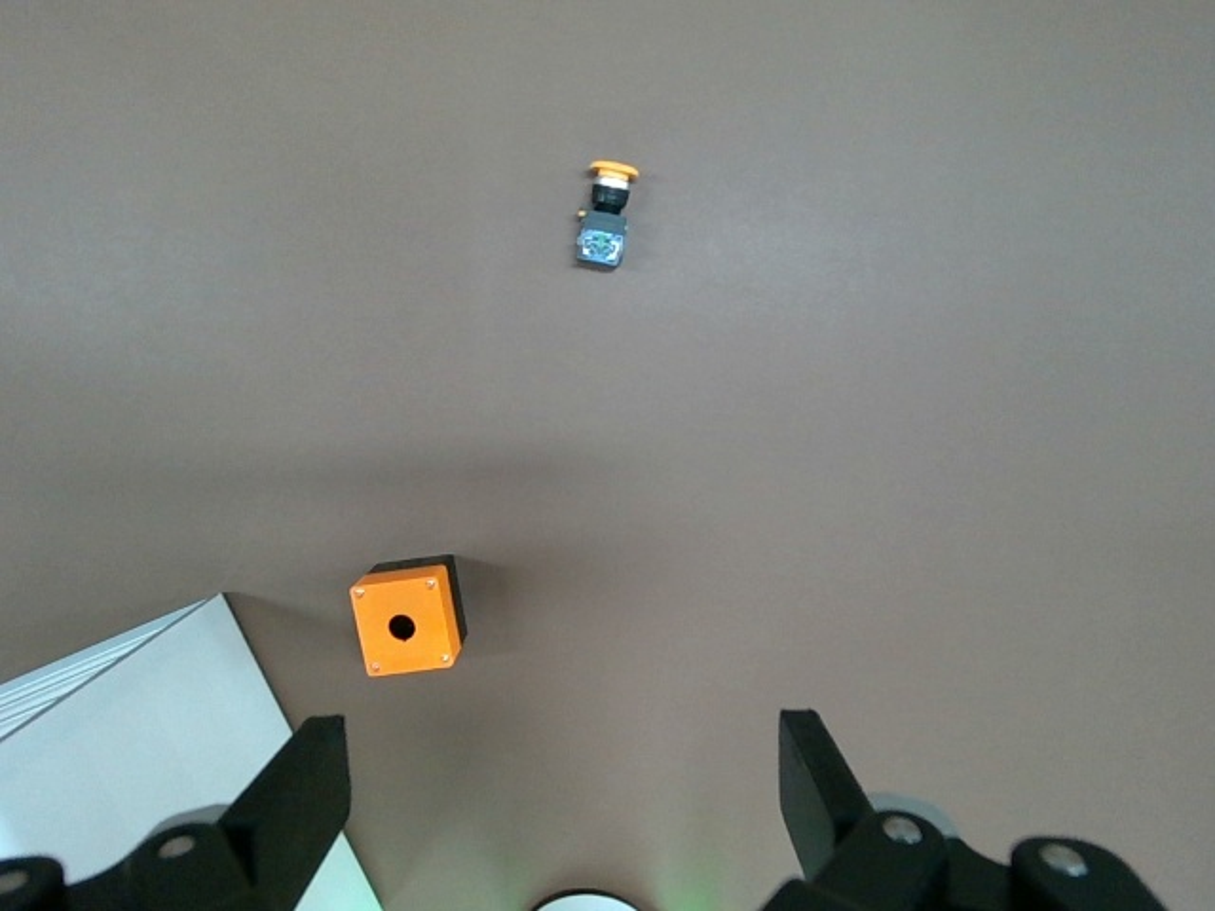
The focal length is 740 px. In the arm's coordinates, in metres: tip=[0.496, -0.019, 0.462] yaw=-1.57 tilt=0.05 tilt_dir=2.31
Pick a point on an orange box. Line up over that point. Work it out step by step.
Orange box: at (407, 602)
Going straight down, the gripper lands at: (613, 447)
Error right in the image ≈ -0.163 m
Error up in the image ≈ -0.114 m
Image right, in the arm's axes = (cos(yaw), sin(yaw)) = (cos(-1.57), sin(-1.57)) = (0.001, -1.000)
Image up, in the arm's axes = (-sin(yaw), cos(yaw)) = (1.000, 0.001)
Move = error right · image right + error up · image up = -0.163 · (0.001, -1.000) + (-0.114) · (1.000, 0.001) = (-0.114, 0.163) m
Target = tip + move = (0.496, -0.019) + (-0.114, 0.163) = (0.382, 0.144) m
Distance to move = √((-0.114)² + 0.163²) = 0.199 m
Lined up already (within 0.02 m)? 0.199 ≥ 0.02, so no
